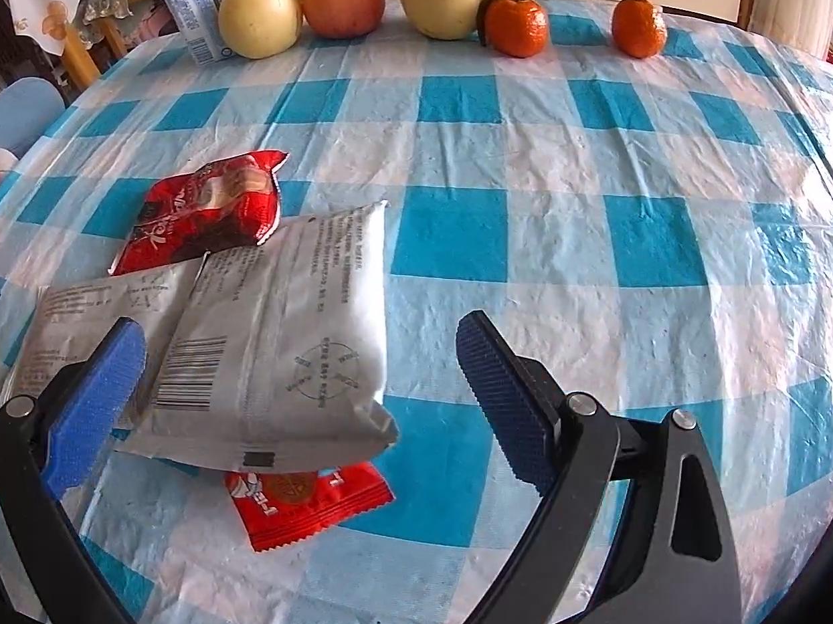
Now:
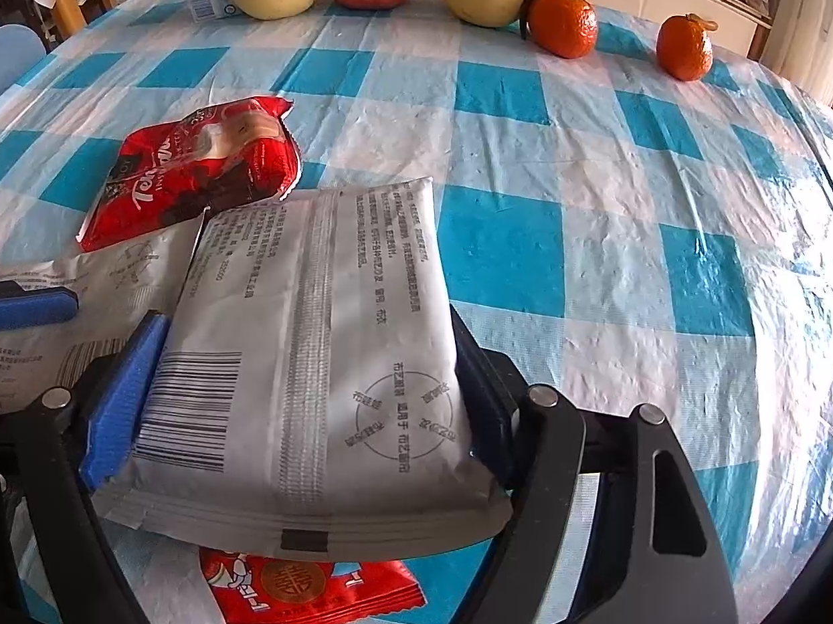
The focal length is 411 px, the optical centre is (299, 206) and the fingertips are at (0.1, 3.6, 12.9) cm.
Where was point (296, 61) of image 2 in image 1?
[284, 95]
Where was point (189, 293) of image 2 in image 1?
[195, 302]
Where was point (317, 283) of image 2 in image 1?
[279, 287]
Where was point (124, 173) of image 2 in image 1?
[147, 217]
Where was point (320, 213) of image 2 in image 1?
[291, 237]
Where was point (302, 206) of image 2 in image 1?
[280, 232]
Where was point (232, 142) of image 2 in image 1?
[227, 194]
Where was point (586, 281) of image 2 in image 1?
[527, 250]
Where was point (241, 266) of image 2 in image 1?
[233, 279]
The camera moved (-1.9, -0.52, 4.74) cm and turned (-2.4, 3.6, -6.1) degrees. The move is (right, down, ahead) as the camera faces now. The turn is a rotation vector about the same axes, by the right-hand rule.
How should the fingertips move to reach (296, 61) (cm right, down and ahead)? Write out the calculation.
Match in image 1: (284, 95)
Lens distortion: small
Without the rotation = (284, 95) rotated by (2.4, -3.6, 6.1) degrees = (271, 74)
Shift in x = 271 − 296 = -25 px
Pixels from centre = 271 − 299 = -28 px
Depth = (focal length × move right − pixels from centre × move ahead) / shift = (411 × (-1.9) − (-28) × 4.74) / (-25) = (-780.9 − (-132.72)) / (-25) = -648.18 / (-25) = 25.9 cm
Right of the camera ≈ -0.2 cm
Down from the camera ≈ -9.6 cm
From the fingertips = (right, down, depth) − fingertips = (-0.2, -9.6, 25.9) − (0.1, 3.6, 12.9) = (-0.3, -13.2, 13.0) cm
Would closing now pinch that exact spot? no
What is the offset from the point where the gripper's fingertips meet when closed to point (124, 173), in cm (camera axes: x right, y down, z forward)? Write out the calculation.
Match in image 1: (147, 217)
Lens distortion: small
Without the rotation = (147, 217) rotated by (2.4, -3.6, 6.1) degrees = (117, 182)
Shift in y = 182 − 173 = 9 px, too small to triangulate
Depth ≈ 19.3 cm
Right of the camera ≈ -8.8 cm
Down from the camera ≈ -1.7 cm
From the fingertips = (right, down, depth) − fingertips = (-8.8, -1.7, 19.3) − (0.1, 3.6, 12.9) = (-8.9, -5.3, 6.4) cm
Would closing now pinch that exact spot? no
